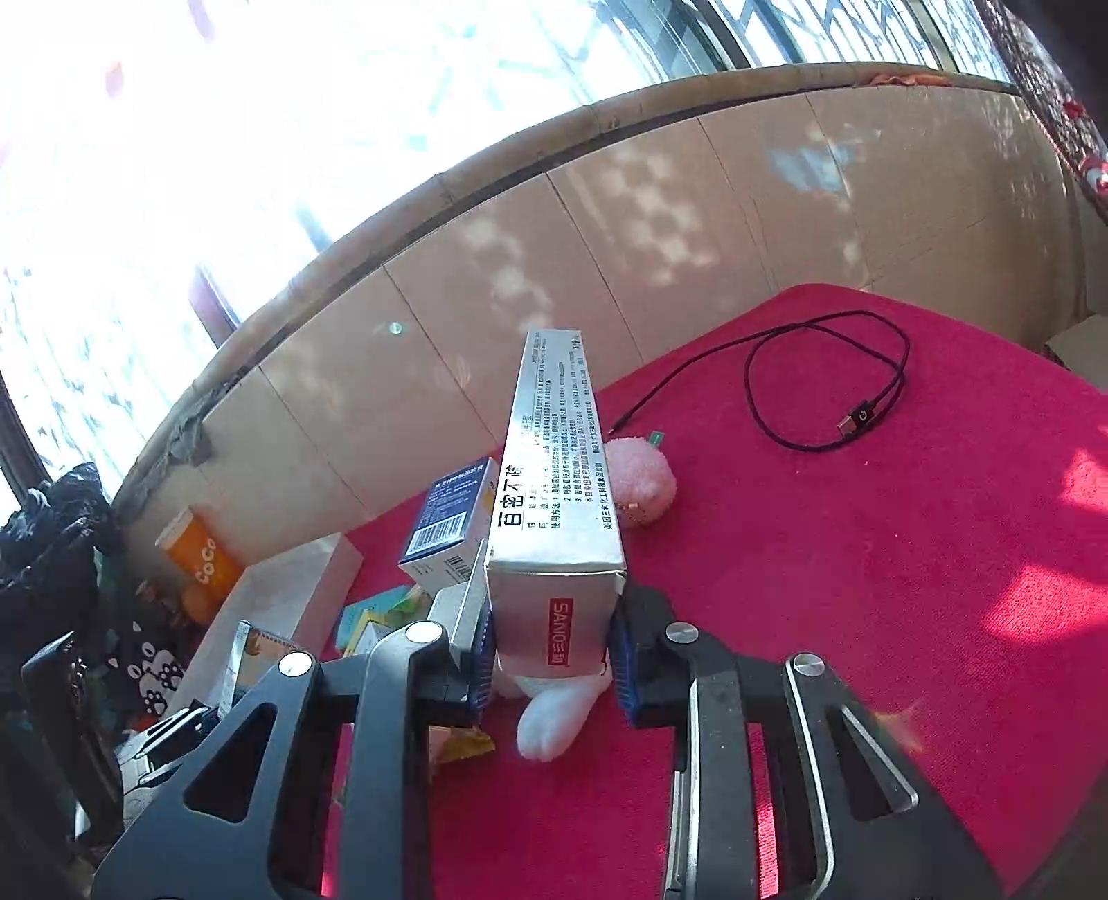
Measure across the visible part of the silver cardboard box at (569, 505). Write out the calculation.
Physical span ≈ 2.8 cm
Edges: (495, 498), (615, 510)
Span in pixels = √((615 - 495)² + (510 - 498)²) = 121 px
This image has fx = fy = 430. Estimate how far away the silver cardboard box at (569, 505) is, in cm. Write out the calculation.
Depth = focal length · physical span / span in pixels = 430 · 2.8 / 121 = 10.0 cm
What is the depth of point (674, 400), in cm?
38.9
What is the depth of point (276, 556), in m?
0.493
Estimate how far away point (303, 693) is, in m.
0.057
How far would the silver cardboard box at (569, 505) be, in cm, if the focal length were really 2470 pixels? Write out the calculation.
Depth = focal length · physical span / span in pixels = 2470 · 2.8 / 121 = 57.2 cm
